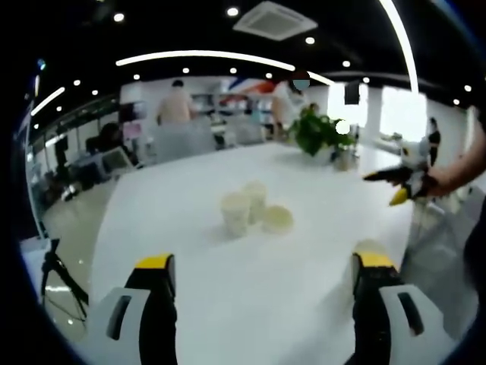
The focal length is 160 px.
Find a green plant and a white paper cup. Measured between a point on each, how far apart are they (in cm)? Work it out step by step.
Green plant: pixel (314, 132), depth ≈ 74.0 cm
White paper cup: pixel (235, 204), depth ≈ 34.5 cm
Gap in the image plane ≈ 44.8 cm
Depth gap = 74.0 - 34.5 = 39.5 cm
Total distance = √(gap in the image plane² + depth gap²) = √(44.8² + 39.5²) = 59.7 cm
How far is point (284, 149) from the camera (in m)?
1.193
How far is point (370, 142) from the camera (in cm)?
424.3
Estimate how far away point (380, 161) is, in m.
1.027
